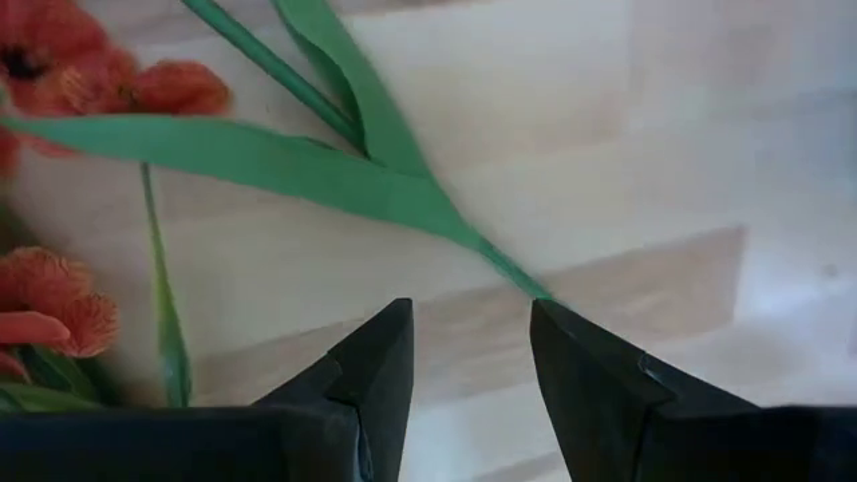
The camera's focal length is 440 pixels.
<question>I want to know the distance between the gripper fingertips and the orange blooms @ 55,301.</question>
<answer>0.105 meters, roughly.</answer>
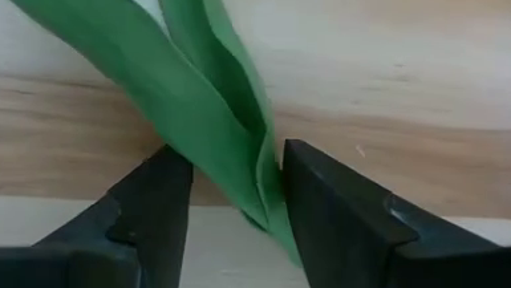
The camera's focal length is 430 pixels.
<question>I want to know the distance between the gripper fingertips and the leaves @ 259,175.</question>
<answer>0.007 meters, roughly.</answer>
